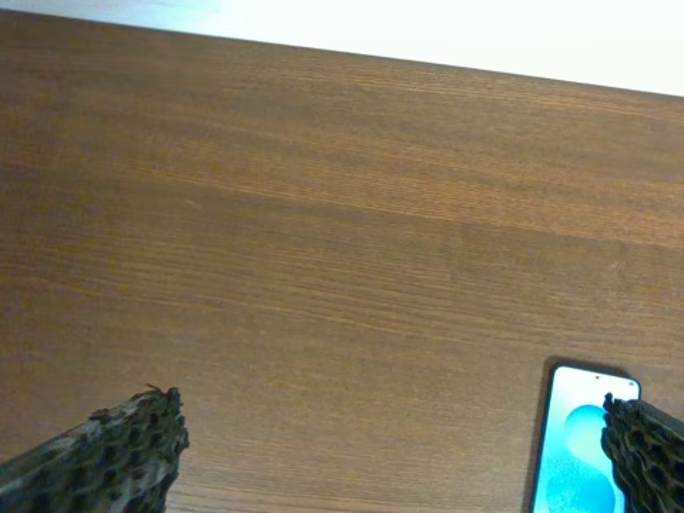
Fingertips to the phone at 576,489, what's the distance?
1. 540 mm
2. 821 mm
3. 234 mm
4. 356 mm
4
